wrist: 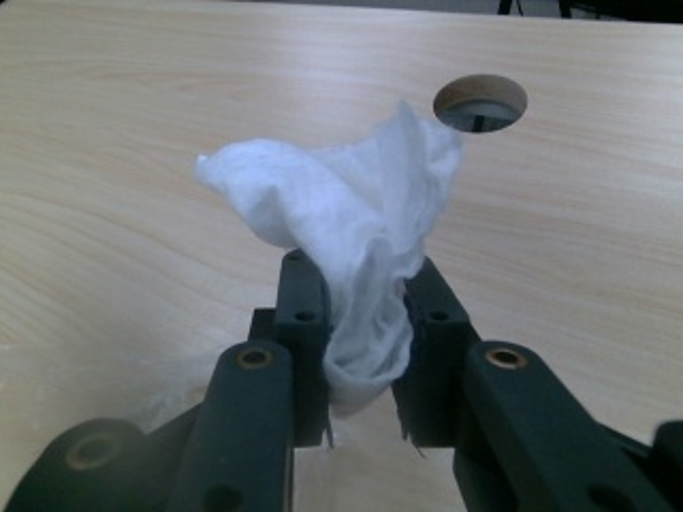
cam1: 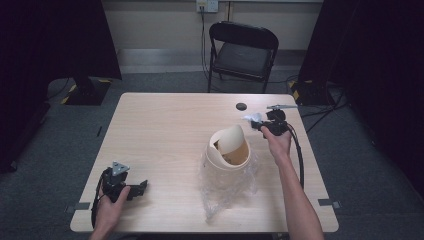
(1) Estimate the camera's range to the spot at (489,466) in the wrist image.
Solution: 0.071 m
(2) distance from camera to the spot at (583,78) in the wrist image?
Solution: 0.262 m
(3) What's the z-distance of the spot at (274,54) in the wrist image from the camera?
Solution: 0.325 m
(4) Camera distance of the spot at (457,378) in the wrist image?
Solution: 0.080 m
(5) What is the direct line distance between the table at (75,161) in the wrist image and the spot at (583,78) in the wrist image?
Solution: 0.314 m
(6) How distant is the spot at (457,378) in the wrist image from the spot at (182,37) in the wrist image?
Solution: 0.374 m
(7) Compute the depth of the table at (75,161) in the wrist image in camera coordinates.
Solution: 0.297 m
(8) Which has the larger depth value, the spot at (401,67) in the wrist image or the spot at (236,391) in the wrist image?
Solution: The spot at (401,67) in the wrist image
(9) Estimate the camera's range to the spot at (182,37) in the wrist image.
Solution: 0.362 m
